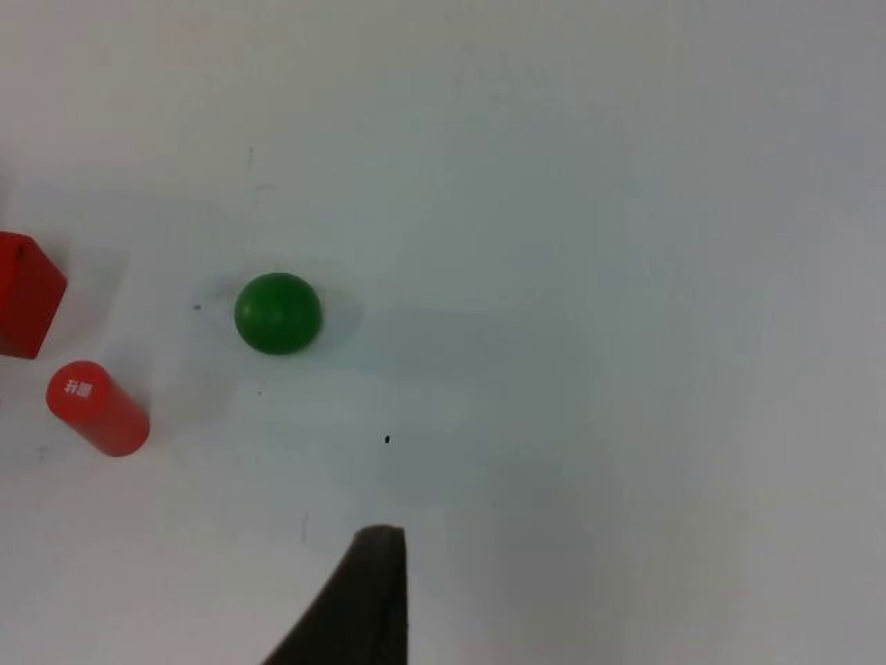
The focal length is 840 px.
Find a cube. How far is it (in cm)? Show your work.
Pixel: (28, 294)
Edges: (33, 240), (33, 358)
Apparent span = 358 − 240 = 118 px
Real span ≈ 6.4 cm
Distance from the camera = focal length × real span / apparent span = 840 × 6.4 / 118 = 45.6 cm
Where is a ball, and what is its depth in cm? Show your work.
Pixel: (278, 312)
Edges: (234, 314), (323, 314)
Apparent span = 323 − 234 = 89 px
Real span ≈ 4.5 cm
Distance from the camera = focal length × real span / apparent span = 840 × 4.5 / 89 = 42.5 cm
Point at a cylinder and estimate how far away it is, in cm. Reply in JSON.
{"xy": [96, 408], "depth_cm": 38.5}
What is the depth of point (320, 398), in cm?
45.2
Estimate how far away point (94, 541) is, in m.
0.42
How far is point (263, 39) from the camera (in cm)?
55.9
